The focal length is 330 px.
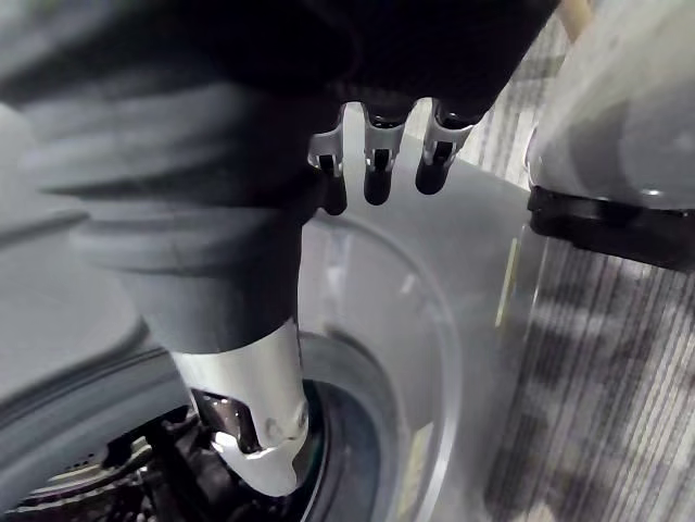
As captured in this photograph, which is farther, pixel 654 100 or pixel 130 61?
pixel 654 100

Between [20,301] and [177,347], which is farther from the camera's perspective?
[20,301]

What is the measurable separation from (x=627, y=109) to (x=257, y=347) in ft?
0.609

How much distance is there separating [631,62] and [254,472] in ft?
0.666

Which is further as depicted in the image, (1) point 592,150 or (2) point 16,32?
(1) point 592,150

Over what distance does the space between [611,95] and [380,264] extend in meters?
0.152

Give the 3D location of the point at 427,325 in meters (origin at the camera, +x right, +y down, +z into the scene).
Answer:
(0.079, 0.046, 0.290)

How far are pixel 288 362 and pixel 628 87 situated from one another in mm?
180

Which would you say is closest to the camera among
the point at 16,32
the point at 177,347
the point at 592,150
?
the point at 16,32

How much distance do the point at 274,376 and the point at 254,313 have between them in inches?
0.65

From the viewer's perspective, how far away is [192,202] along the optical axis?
52mm

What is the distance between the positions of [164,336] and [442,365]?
0.966 feet

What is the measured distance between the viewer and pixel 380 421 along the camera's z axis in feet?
0.840

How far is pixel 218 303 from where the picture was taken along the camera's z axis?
0.058 metres

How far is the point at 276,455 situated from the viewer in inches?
2.94

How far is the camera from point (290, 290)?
0.224 feet

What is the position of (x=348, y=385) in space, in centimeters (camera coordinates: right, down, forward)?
(0.7, 7.6, 22.3)

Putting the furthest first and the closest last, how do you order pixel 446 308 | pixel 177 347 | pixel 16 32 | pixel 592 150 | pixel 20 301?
pixel 446 308 → pixel 592 150 → pixel 20 301 → pixel 177 347 → pixel 16 32

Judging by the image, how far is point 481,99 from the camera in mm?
85

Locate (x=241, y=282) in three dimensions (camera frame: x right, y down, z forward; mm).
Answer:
(-17, 2, 58)

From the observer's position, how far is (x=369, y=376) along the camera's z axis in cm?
23.9

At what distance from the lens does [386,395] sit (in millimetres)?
256

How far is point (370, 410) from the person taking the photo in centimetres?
24.5
